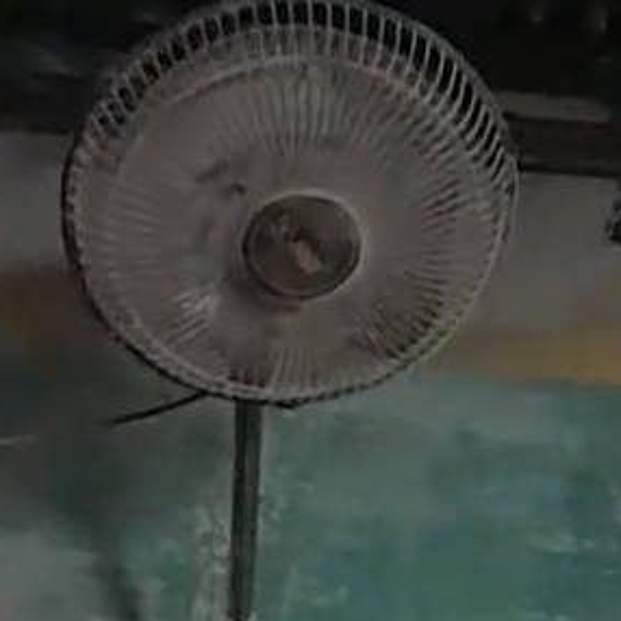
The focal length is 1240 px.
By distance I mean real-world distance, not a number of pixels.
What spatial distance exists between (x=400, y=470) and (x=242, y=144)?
1229mm

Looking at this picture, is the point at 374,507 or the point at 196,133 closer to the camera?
the point at 196,133

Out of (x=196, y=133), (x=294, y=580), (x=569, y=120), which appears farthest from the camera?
(x=569, y=120)

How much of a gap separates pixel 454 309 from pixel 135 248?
0.652 ft

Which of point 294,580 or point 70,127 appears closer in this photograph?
point 294,580

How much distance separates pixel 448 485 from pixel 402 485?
72 mm

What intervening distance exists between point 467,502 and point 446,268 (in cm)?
110.6

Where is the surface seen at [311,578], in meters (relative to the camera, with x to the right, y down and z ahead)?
(0.001, 0.374, 1.708)

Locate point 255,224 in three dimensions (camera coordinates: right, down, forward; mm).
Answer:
(-32, -50, 745)

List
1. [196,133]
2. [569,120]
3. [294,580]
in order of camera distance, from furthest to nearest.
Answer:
[569,120]
[294,580]
[196,133]

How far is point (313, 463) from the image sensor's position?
1.91m

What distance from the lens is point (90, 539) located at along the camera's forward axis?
1706 millimetres

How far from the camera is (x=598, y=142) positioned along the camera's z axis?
2.76m

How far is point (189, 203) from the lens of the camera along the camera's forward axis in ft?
2.48

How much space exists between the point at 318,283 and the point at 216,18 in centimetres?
16.1

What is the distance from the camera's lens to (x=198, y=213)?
2.479ft

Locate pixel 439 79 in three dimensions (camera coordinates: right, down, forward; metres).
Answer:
(0.076, -0.134, 0.730)

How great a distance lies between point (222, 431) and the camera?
7.022ft

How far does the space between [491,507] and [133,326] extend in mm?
1144

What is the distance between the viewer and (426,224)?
754 millimetres

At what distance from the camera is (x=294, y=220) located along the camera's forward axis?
0.74 meters

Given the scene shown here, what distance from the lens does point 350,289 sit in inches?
29.87
